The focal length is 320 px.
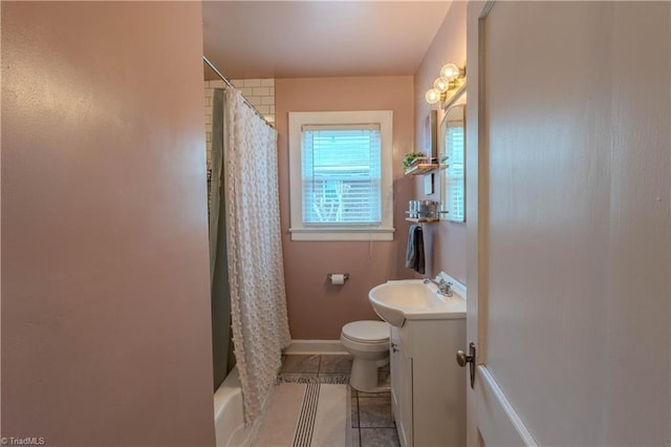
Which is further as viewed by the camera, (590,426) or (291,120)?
(291,120)

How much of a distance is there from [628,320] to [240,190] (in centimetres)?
178

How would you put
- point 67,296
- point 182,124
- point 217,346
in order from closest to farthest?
point 67,296 → point 182,124 → point 217,346

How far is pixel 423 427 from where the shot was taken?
58.9 inches

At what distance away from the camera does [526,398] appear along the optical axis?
0.66 metres

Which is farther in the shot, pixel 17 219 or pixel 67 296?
pixel 67 296

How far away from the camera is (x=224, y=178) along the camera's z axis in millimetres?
1880

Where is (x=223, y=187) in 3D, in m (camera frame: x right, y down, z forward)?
(-0.66, -0.21, 1.90)

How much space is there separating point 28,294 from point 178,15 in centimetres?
94

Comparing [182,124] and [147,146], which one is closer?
[147,146]

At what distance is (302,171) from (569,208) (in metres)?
2.52

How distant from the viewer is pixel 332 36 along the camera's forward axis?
2184 millimetres

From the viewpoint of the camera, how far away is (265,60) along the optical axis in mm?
2539

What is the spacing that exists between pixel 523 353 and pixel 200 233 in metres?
1.04

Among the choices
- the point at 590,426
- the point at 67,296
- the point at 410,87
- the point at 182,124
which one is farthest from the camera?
the point at 410,87

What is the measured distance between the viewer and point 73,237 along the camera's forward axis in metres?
0.64

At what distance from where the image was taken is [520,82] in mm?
677

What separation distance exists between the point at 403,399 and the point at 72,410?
1.44 metres

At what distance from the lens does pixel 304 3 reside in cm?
183

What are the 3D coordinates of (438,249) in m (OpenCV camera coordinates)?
(0.71, 0.18, 2.23)

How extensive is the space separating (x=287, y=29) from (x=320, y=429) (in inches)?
100

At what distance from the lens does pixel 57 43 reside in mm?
609

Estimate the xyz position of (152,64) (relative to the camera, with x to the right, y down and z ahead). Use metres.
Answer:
(-0.52, -0.45, 0.91)
